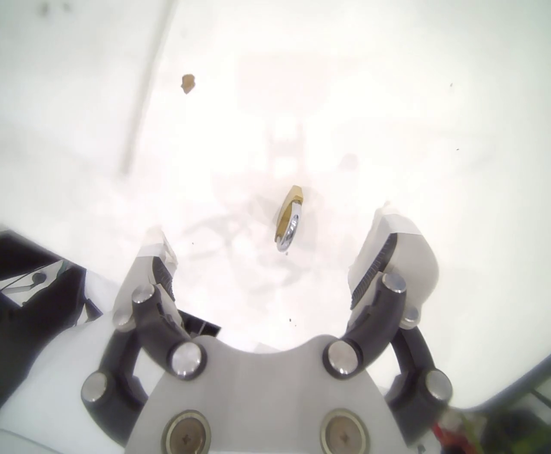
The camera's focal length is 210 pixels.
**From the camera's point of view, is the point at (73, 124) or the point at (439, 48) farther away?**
The point at (73, 124).

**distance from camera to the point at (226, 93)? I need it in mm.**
165 millimeters.

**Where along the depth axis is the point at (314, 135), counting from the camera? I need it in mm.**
172 millimeters.

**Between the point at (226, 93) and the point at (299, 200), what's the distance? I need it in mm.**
105 millimeters.

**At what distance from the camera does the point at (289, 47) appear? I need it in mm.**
150 millimeters.

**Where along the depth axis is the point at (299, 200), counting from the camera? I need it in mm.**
163 millimeters.

